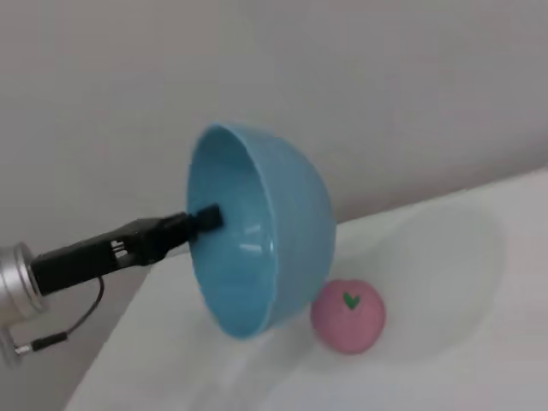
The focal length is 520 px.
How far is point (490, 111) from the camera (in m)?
0.474
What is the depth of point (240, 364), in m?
0.555
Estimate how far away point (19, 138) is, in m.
0.709
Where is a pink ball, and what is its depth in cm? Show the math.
Pixel: (348, 312)
Opposite edges: (328, 345), (369, 284)
Span in the image = √((369 - 328)² + (345 - 284)²) = 73 px
Physical span ≈ 6.2 cm
Distance from the camera = focal length · physical span / span in the image = 520 · 6.2 / 73 = 44.2 cm
